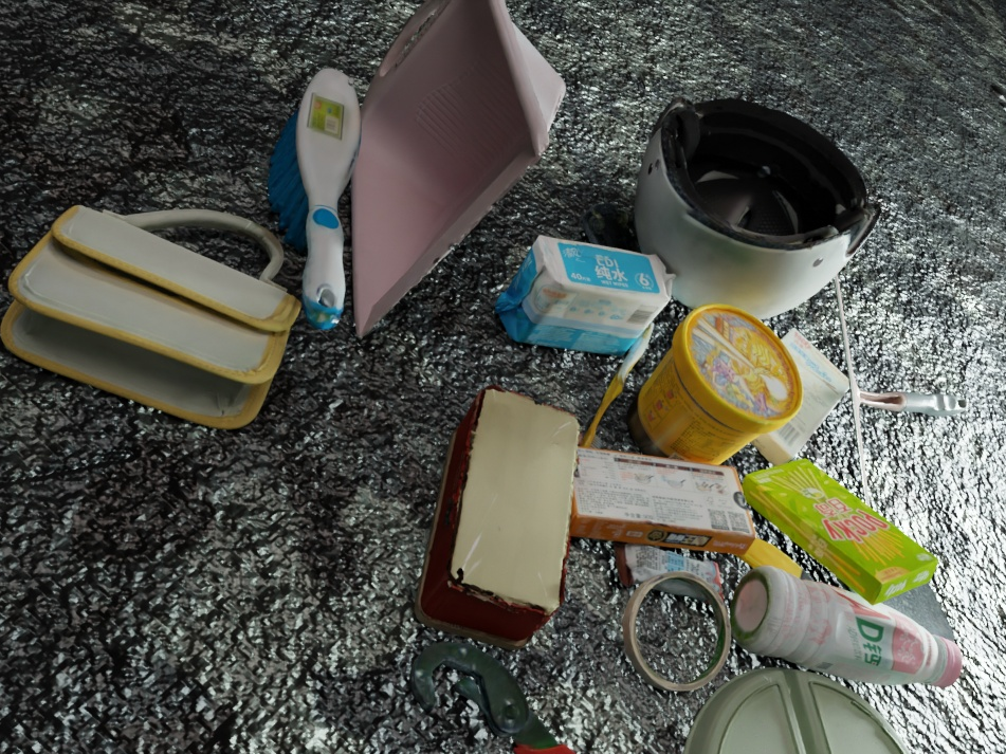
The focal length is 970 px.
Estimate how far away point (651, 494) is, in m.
0.750
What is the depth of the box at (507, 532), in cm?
67.6
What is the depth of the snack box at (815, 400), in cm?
94.9
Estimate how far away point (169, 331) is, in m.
0.633
